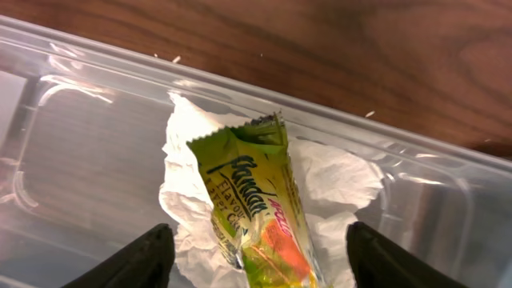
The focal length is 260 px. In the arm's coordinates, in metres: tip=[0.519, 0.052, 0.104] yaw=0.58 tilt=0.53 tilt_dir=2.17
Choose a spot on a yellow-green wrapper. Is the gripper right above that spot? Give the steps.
Yellow-green wrapper: pixel (258, 219)
Spot straight below the gripper: (257, 212)
Error right in the picture ≈ 0.001 m
Error up in the picture ≈ -0.004 m
Picture right, in the arm's axes = (cos(yaw), sin(yaw)) = (cos(0.58), sin(0.58)) = (0.836, 0.548)
Picture up, in the arm's axes = (-sin(yaw), cos(yaw)) = (-0.548, 0.836)
Move = error right × picture right + error up × picture up = 0.001 × (0.836, 0.548) + (-0.004) × (-0.548, 0.836) = (0.003, -0.003) m
Goal = tip + move = (0.519, 0.052) + (0.003, -0.003) = (0.522, 0.049) m
Distance to move = √(0.003² + (-0.003)²) = 0.004 m
Lined up (within 0.02 m)? 0.004 < 0.02, so yes
